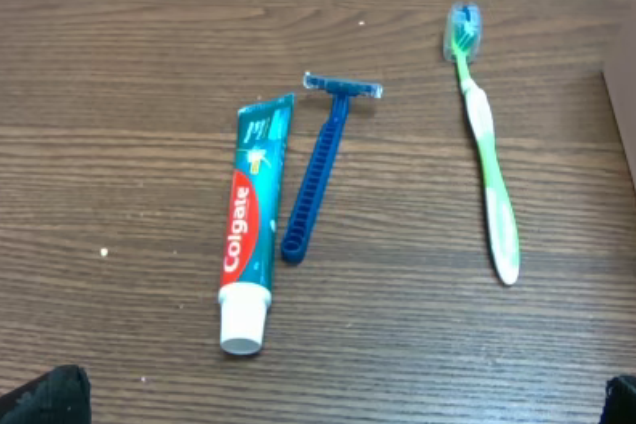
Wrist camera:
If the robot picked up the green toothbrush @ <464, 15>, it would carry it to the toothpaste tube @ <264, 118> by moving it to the left in the frame.
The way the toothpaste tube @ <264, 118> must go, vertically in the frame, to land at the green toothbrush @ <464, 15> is up.
